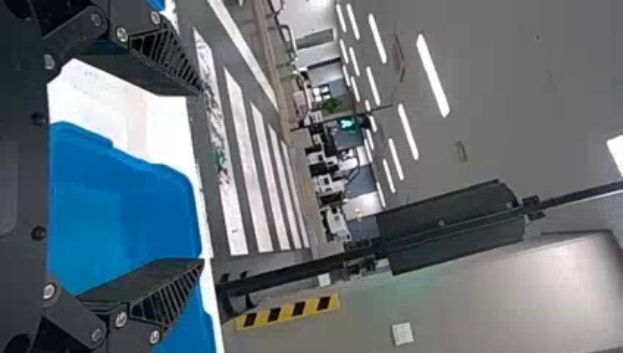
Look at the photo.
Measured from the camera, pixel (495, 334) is 6.9 ft away.
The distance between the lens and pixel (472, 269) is 7.2 ft.
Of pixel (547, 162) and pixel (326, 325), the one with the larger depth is pixel (547, 162).
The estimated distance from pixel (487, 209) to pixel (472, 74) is 8.2 ft.
